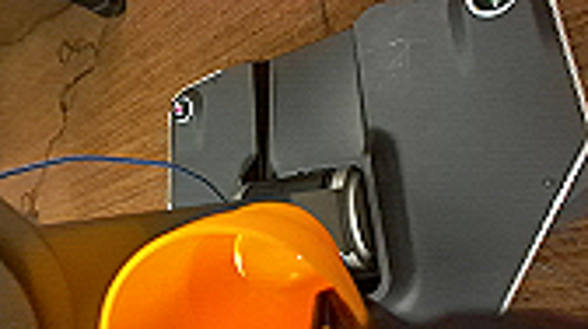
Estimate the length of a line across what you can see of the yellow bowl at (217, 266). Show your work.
Physical span ~ 7.8 cm
Edge pixels: (124, 266), (344, 266)
Span in the image = 344 - 124 = 220 px
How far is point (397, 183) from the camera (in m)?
0.402
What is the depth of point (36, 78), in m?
1.150
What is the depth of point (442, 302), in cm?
35.8
